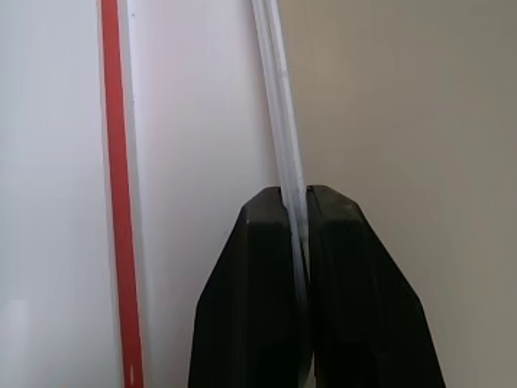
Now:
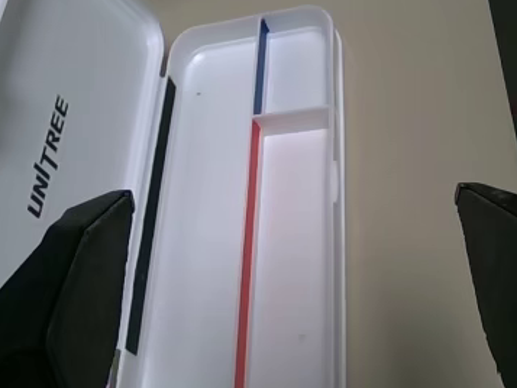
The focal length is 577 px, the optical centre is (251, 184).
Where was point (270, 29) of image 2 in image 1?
out of view
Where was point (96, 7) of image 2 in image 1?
out of view
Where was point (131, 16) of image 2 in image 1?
out of view
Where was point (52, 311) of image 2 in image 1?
on the gripper
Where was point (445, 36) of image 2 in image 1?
out of view
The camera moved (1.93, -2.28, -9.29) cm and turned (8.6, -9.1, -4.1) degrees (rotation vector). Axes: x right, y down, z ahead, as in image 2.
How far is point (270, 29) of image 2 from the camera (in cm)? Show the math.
Match in image 1: out of view, so can't triangulate
Depth by eye ≈ 29.4 cm
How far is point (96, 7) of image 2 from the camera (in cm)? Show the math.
Match in image 1: out of view, so can't triangulate
Depth by eye ≈ 26.5 cm
